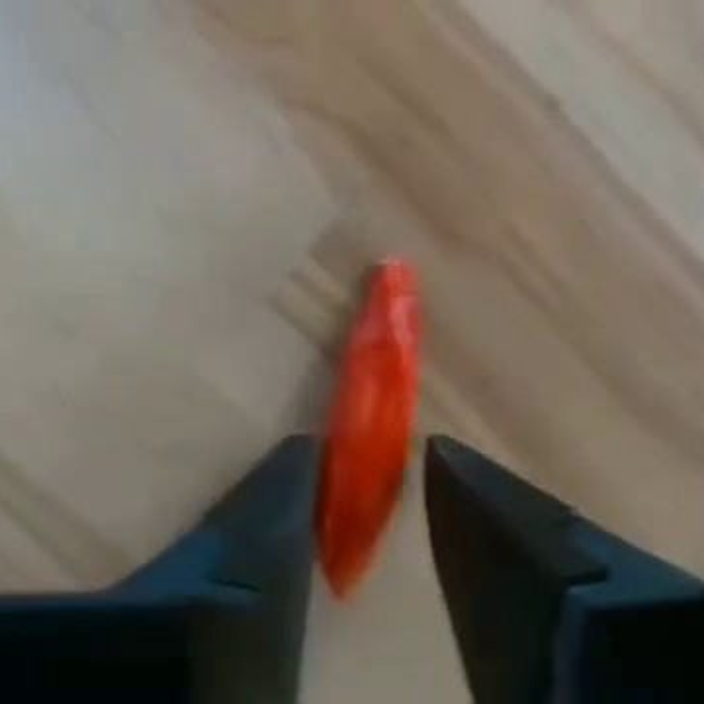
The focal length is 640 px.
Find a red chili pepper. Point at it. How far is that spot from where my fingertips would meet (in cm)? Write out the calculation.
Where the fingertips would meet: pixel (383, 463), depth ≈ 10.9 cm
Red chili pepper: pixel (366, 423), depth ≈ 10.2 cm
Ahead = object depth − fingertip depth = 10.2 − 10.9 = -0.7 cm
Right of the fingertips ≈ -0.3 cm
Down from the fingertips ≈ -0.8 cm
Straight-line distance = √(ahead² + right² + down²) = √((-0.7)² + (-0.3)² + (-0.8)²) = 1.1 cm
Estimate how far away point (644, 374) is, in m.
0.112
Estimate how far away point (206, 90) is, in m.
0.107
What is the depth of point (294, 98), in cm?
10.8
